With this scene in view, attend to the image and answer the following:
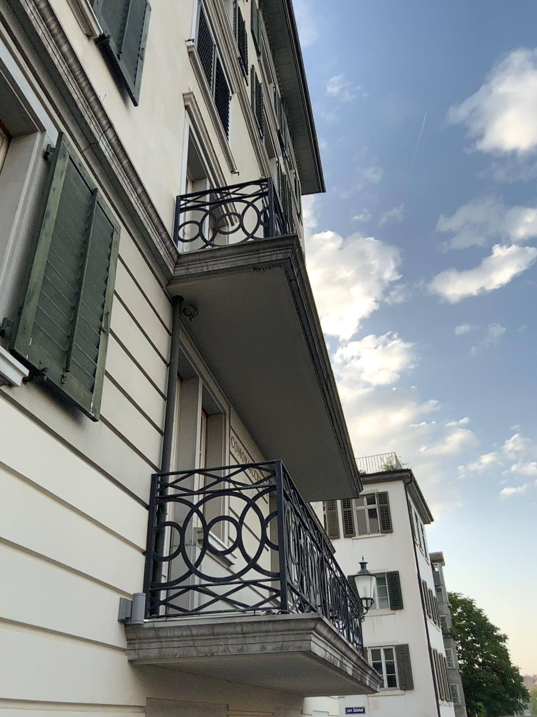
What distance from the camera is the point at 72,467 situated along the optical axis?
2906mm

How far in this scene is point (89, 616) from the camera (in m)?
2.87

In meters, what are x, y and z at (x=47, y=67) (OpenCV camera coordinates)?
(-1.16, -1.51, 3.12)

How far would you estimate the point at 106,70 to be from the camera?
4316 mm

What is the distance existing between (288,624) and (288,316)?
254 cm

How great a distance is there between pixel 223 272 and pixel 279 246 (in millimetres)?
462

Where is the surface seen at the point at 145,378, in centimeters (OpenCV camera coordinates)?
(-85, 15, 409)

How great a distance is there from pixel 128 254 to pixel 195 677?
290cm

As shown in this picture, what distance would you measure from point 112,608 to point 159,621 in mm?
263

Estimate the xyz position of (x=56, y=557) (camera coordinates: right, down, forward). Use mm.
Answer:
(-952, 893, 2662)

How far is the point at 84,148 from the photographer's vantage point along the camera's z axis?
338cm

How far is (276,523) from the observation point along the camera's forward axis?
11.5 ft

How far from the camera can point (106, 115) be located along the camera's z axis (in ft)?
12.3

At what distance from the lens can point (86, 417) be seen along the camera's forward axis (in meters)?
3.08

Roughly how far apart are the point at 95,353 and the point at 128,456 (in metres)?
0.77

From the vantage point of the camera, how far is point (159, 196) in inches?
193

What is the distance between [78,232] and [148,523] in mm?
1799

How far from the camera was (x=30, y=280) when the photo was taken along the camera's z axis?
8.91ft
